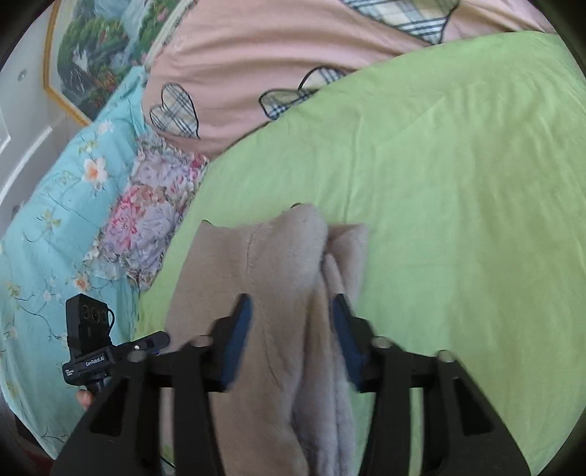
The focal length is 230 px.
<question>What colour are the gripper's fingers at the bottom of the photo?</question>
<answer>Black</answer>
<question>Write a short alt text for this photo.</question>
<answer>A black robot gripper hovers above a greyish-brown piece of fabric on a green sheet, with patterned fabrics nearby.</answer>
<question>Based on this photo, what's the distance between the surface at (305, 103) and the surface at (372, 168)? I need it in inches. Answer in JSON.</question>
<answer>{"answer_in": 9.5}</answer>
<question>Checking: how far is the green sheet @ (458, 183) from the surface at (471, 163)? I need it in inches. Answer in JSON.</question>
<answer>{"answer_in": 1.2}</answer>
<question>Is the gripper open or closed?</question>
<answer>The gripper is open, with its fingers spread apart.</answer>
